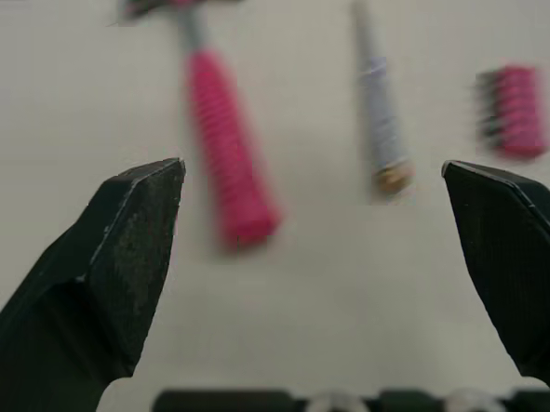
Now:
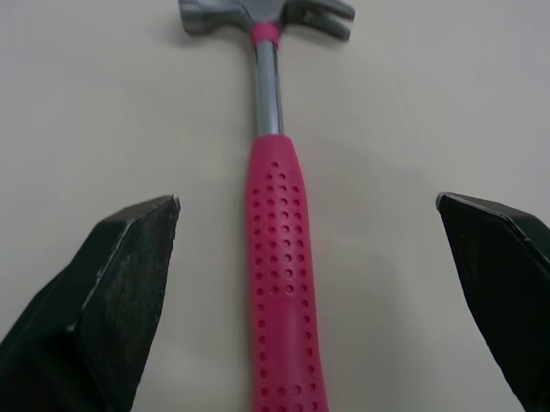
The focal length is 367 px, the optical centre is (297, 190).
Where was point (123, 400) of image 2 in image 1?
on the gripper
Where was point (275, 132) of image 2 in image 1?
moved
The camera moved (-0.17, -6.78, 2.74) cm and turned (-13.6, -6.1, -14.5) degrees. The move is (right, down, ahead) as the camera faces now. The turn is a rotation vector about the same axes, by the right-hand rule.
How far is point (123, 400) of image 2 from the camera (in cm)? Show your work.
In image 1: it moves with the camera, so can't triangulate
Depth by eye ≈ 6.4 cm
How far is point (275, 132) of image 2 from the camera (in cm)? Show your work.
In image 1: it moved, so can't triangulate
Depth by eye ≈ 14.2 cm
